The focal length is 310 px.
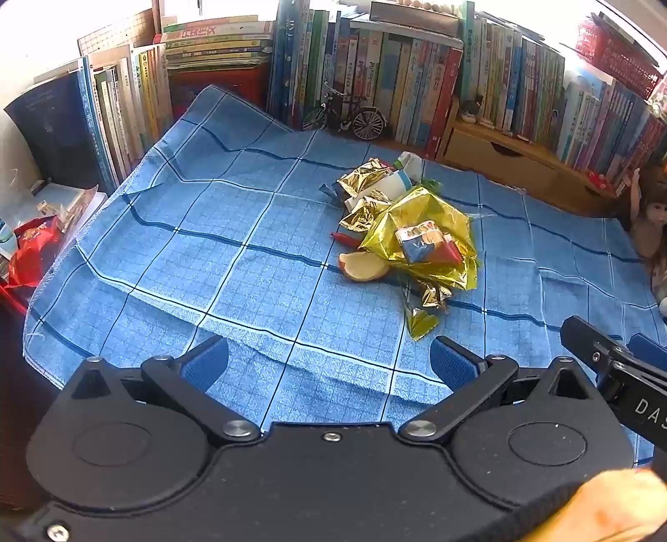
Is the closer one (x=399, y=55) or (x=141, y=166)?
(x=141, y=166)

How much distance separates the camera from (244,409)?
27.7 centimetres

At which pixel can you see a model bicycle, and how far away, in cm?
[346, 117], 58.2 cm

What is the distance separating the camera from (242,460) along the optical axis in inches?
1.89

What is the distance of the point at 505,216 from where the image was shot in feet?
1.590

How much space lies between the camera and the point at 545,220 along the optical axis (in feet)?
1.631

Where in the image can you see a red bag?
(31, 254)

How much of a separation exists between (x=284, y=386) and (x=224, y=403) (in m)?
0.065

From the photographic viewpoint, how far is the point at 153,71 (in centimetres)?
45.7

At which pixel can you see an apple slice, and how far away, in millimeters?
(363,267), 381 millimeters

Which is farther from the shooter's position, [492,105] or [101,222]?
[492,105]

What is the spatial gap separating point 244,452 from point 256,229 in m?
0.387

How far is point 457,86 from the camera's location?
1.585ft

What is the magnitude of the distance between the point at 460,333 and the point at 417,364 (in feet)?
0.233

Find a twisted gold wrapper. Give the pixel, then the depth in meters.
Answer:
(421, 321), 0.341 meters

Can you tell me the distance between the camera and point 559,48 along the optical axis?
381 millimetres

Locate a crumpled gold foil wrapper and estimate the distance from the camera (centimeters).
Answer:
(429, 206), 38.9 centimeters

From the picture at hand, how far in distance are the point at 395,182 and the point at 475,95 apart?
0.953 ft

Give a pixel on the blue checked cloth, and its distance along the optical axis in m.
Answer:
(234, 234), 0.411 m

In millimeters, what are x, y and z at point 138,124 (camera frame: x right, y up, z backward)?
(-380, 274, -485)

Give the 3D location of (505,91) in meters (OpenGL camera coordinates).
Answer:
(0.340, 0.336, -0.478)

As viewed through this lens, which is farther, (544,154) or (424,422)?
(544,154)

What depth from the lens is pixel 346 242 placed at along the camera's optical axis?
41.2 cm
